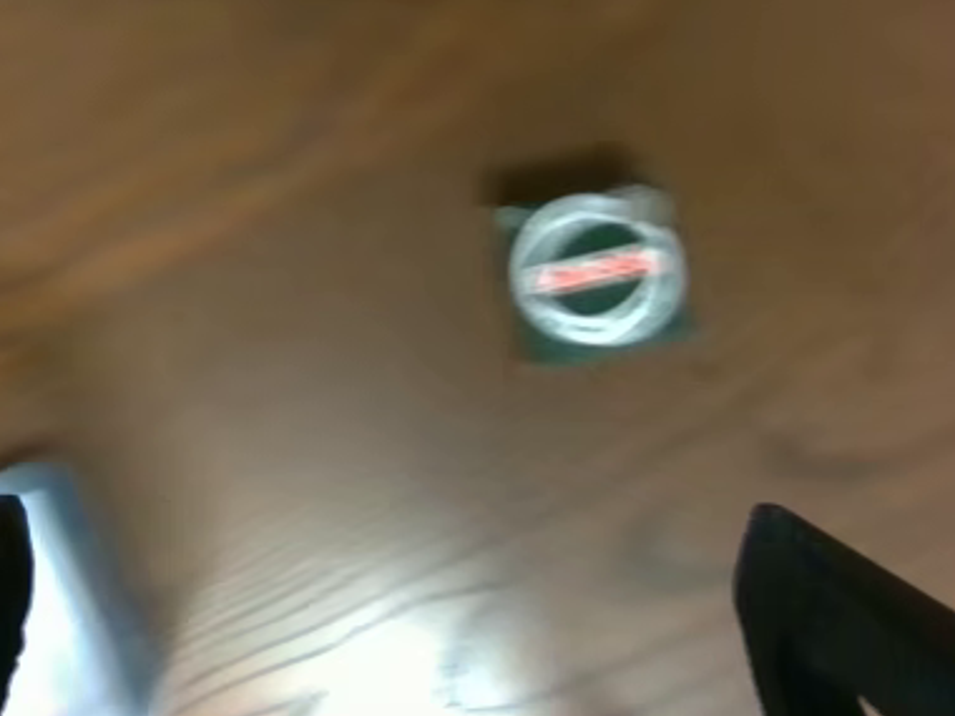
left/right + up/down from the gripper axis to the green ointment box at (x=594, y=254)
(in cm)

7.7 to the right, then 5.0 down

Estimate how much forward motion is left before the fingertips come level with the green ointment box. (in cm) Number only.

20.6

